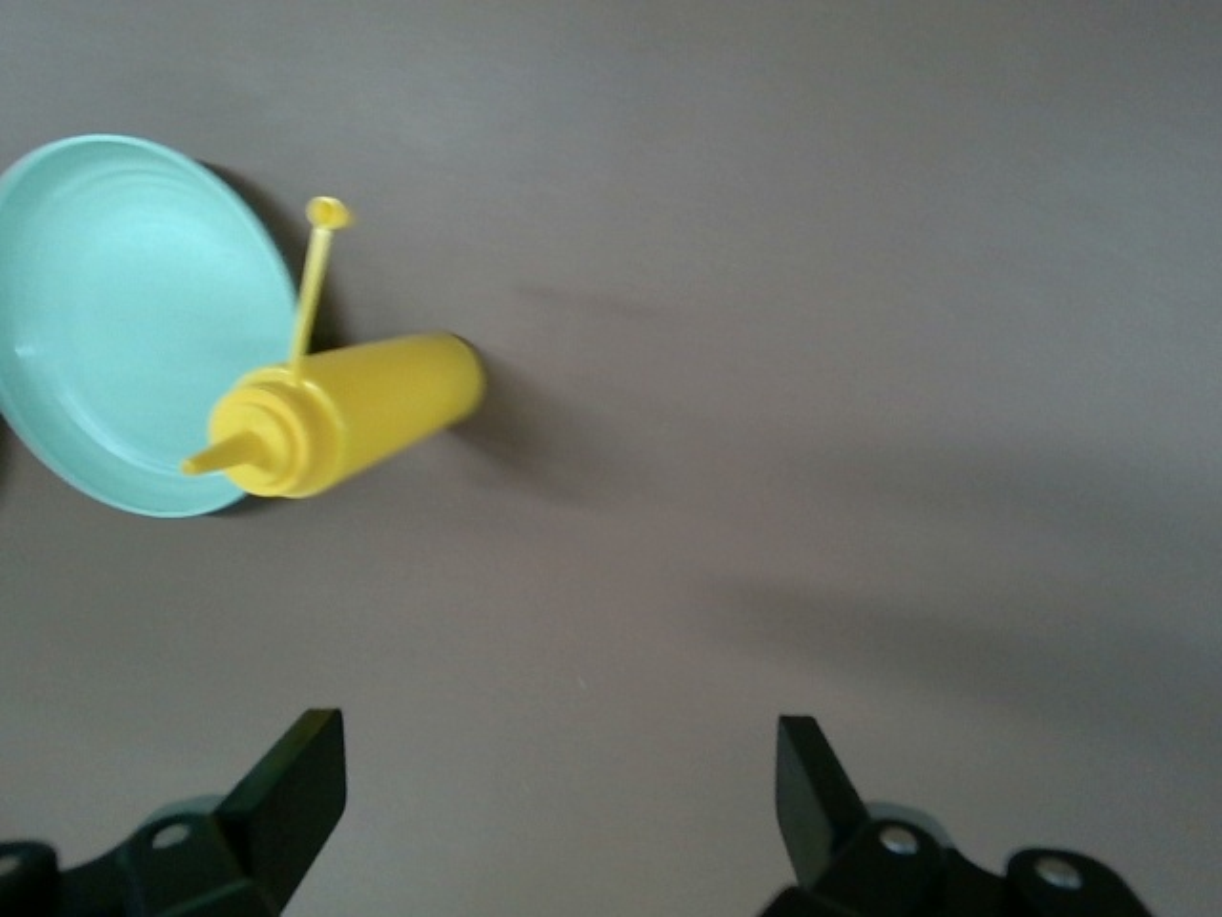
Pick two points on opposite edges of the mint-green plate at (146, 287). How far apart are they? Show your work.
Real span ~ 19.8 cm
Edges: (147, 142), (147, 514)
Span in pixels = 514 - 142 = 372 px
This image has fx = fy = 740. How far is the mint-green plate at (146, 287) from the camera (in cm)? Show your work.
Distance = focal length * real span / span in pixels = 740 * 19.8 / 372 = 39.4 cm
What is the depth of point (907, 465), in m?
0.357
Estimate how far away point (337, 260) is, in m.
0.383
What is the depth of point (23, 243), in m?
0.397
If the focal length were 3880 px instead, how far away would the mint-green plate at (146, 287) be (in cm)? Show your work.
Distance = focal length * real span / span in pixels = 3880 * 19.8 / 372 = 206.5 cm
